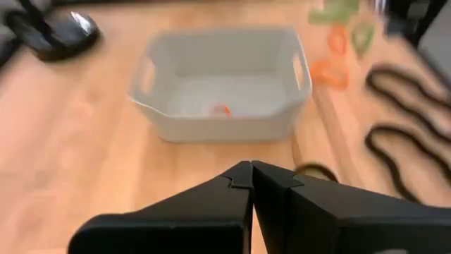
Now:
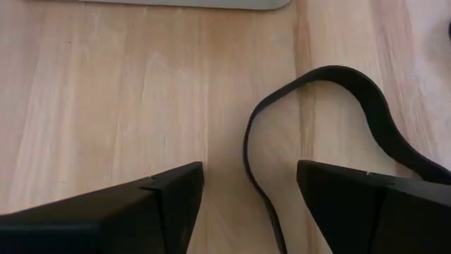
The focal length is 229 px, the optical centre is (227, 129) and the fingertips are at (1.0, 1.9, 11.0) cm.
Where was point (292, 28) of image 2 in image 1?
[291, 148]
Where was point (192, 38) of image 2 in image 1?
[245, 155]
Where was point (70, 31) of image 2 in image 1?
[190, 155]
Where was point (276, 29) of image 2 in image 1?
[283, 148]
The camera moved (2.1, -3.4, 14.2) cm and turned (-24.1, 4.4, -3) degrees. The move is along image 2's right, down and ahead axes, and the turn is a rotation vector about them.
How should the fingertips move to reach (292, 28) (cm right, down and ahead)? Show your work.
Match in image 1: (291, 148)
Lens distortion: small, but the parallax is too slight for a reliable depth
Depth: about 12.6 cm
Right of the camera = (x - centre x) * depth / focal length = (292 - 227) * 12.6 / 229 = 3.6 cm
Down from the camera = (y - centre y) * depth / focal length = (28 - 129) * 12.6 / 229 = -5.6 cm
Offset = (right, down, depth) - fingertips = (3.6, -5.6, 12.6) - (1.0, 1.9, 11.0) = (2.6, -7.5, 1.6) cm
If I closed now, would that point be between the fingertips? no
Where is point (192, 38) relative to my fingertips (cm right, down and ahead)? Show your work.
Match in image 1: (245, 155)
Lens distortion: small
With the camera's turn undone = (245, 155) rotated by (24.1, -4.4, 3) degrees = (229, 57)
Disparity in x = 229 - 192 = 37 px
Pixels from centre = 229 - 227 = 2 px
Depth = (focal length * move right - pixels from centre * move ahead) / disparity = (229 * 2.1 - 2 * 14.2) / 37 = (480.9 - 28.4) / 37 = 452.5 / 37 = 12.2 cm
Right of the camera = (x - centre x) * depth / focal length = (192 - 227) * 12.2 / 229 = -1.9 cm
Down from the camera = (y - centre y) * depth / focal length = (38 - 129) * 12.2 / 229 = -4.8 cm
Offset = (right, down, depth) - fingertips = (-1.9, -4.8, 12.2) - (1.0, 1.9, 11.0) = (-2.9, -6.7, 1.2) cm
If I closed now, would that point be between the fingertips? no
